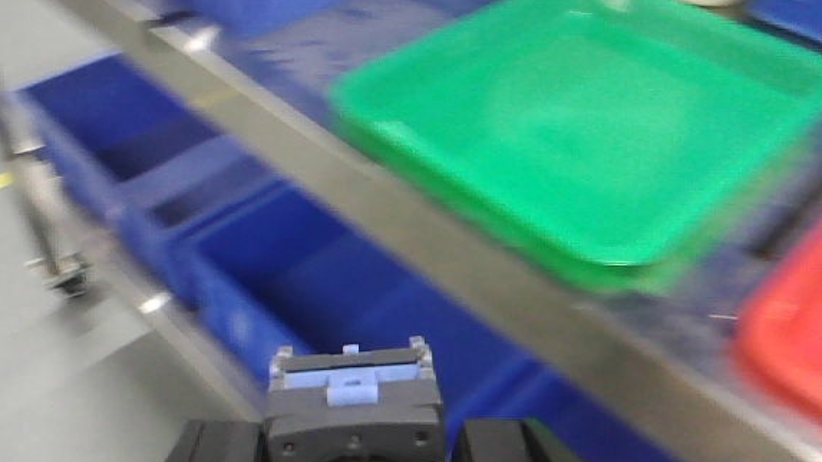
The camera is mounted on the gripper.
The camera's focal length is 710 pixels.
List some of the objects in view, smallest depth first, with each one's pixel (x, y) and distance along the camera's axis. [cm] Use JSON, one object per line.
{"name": "red plastic tray", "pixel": [779, 337], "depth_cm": 34.9}
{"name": "blue plastic bin", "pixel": [157, 228], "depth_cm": 93.3}
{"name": "blue plastic bin", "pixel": [280, 270], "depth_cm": 107.4}
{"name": "blue plastic bin", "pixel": [115, 139], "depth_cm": 130.5}

